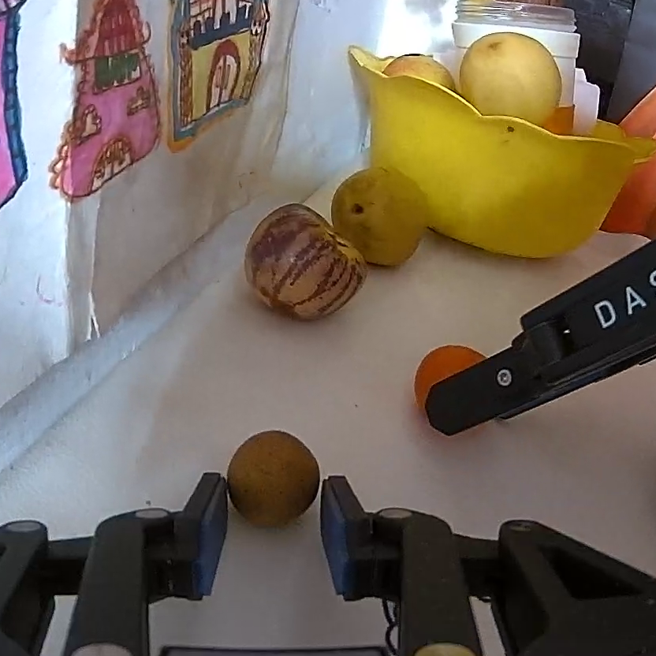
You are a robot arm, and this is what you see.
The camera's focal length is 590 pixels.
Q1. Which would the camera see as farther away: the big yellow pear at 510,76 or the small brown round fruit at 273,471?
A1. The big yellow pear.

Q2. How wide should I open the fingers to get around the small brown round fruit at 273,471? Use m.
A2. 0.025 m.

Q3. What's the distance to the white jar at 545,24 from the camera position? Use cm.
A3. 28.3 cm.

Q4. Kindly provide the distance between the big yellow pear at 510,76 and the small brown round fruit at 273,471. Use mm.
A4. 229 mm.

